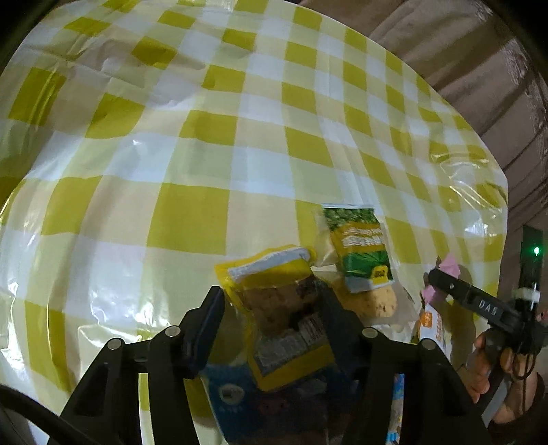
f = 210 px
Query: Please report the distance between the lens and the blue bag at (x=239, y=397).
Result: 0.082 m
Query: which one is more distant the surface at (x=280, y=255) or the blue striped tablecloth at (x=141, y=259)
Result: not found
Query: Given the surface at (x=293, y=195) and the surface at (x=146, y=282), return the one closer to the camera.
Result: the surface at (x=146, y=282)
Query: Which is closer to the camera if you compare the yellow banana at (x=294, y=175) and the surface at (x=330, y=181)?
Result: not found
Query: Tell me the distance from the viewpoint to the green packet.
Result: 0.140 m
